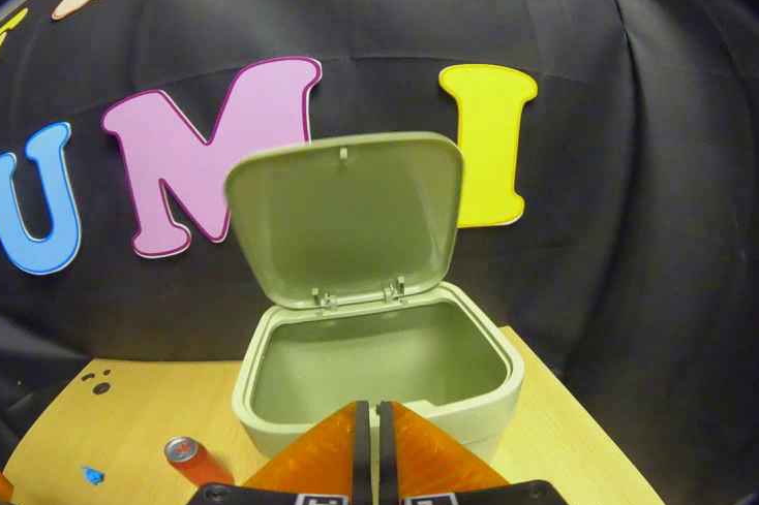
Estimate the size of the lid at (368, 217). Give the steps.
Physical size: about 20.2 cm
Edges: (235, 233), (459, 207)
Size in the image = sqrt((459 - 235)^2 + (233 - 207)^2) = 226 px
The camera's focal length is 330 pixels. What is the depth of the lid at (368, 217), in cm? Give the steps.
Distance from the camera = focal length * physical size / size in the image = 330 * 20.2 / 226 = 29.5 cm
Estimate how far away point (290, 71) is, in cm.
37.6
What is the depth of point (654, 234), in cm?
48.1
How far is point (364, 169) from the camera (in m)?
0.26
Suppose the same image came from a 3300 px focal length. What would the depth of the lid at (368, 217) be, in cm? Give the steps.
Distance from the camera = focal length * physical size / size in the image = 3300 * 20.2 / 226 = 295.0 cm
